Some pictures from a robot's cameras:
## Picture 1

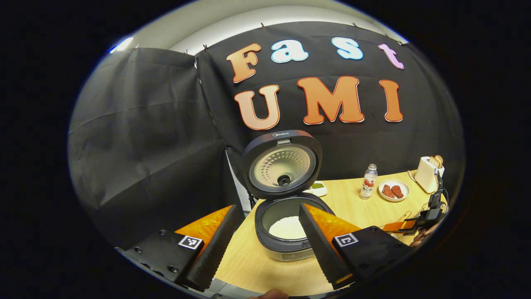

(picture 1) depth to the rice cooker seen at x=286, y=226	41.0 cm
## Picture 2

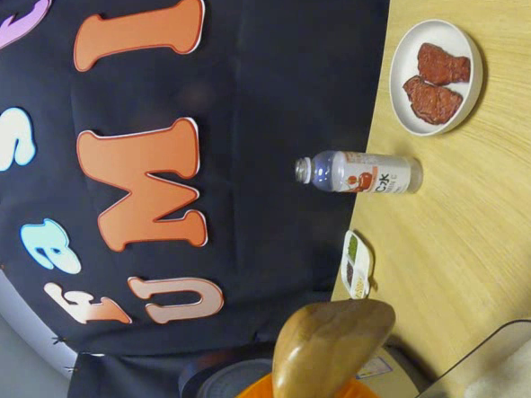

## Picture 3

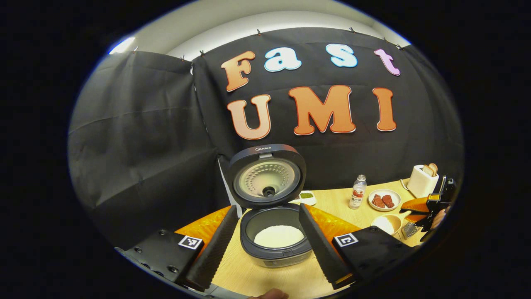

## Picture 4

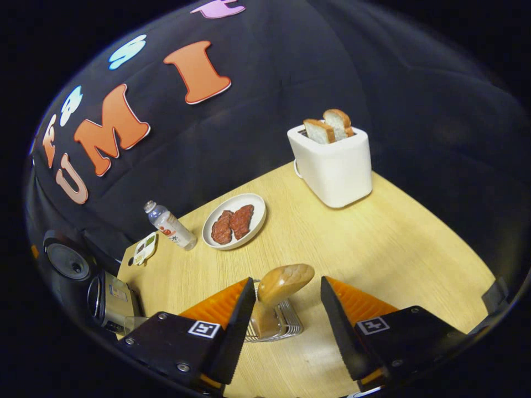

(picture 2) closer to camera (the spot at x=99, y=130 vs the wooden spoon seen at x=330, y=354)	the wooden spoon seen at x=330, y=354
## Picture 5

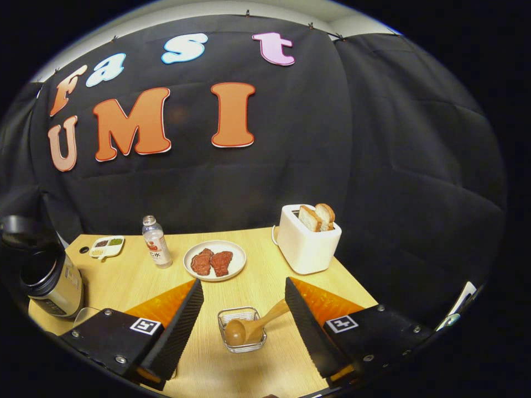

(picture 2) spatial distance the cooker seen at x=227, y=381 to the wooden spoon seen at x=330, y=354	40.7 cm
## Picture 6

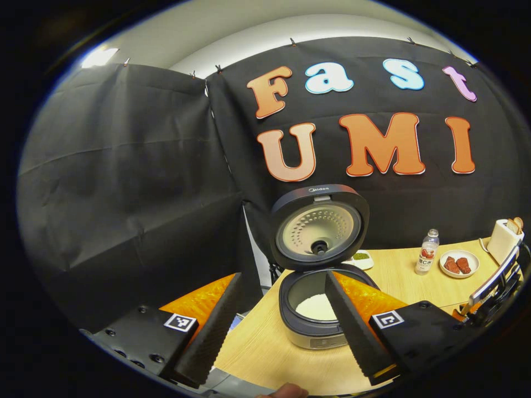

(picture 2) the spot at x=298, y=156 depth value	65.4 cm
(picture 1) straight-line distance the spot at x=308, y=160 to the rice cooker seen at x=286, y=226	28.8 cm
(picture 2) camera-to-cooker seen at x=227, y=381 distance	36.5 cm
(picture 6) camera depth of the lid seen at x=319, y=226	38.0 cm
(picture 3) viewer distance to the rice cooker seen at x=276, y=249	24.8 cm
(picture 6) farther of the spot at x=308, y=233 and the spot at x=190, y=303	the spot at x=308, y=233
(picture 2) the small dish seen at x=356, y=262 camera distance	64.0 cm
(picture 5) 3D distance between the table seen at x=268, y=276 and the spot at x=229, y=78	79.1 cm
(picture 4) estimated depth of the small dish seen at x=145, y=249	58.1 cm
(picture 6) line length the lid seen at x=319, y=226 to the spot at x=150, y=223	59.2 cm
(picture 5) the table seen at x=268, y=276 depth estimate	46.3 cm
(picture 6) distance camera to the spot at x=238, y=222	106.7 cm
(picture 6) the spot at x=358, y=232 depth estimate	37.4 cm
